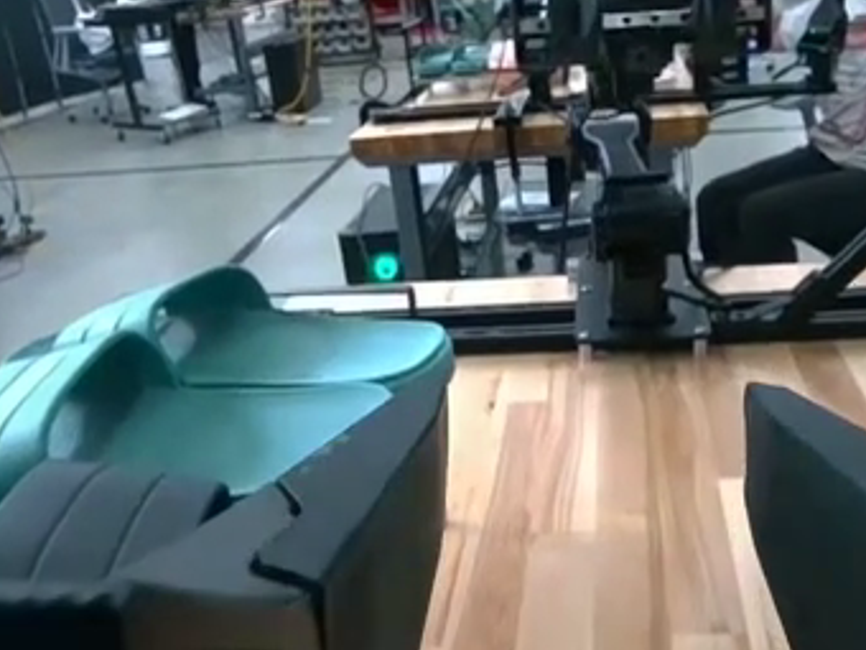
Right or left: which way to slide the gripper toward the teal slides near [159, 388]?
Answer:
left
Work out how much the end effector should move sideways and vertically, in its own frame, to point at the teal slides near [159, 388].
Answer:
205 mm to the left, then 143 mm down
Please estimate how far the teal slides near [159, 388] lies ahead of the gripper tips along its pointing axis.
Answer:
285 mm
